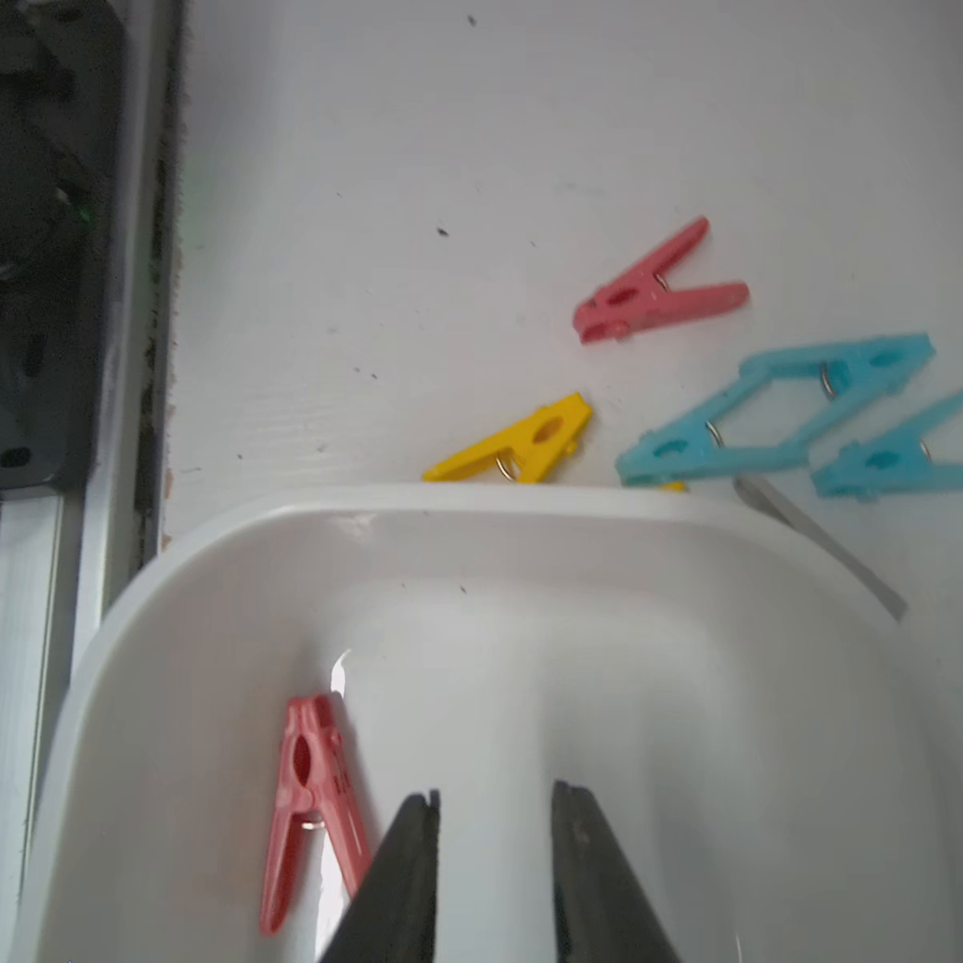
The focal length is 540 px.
**After a left-right flip of the image, is the red clothespin @ (313, 770) to the right or left of the light blue clothespin @ (859, 369)?**
Right

**Reading the image from its right edge, does the red clothespin @ (313, 770) come later than the light blue clothespin @ (859, 369)?**
Yes

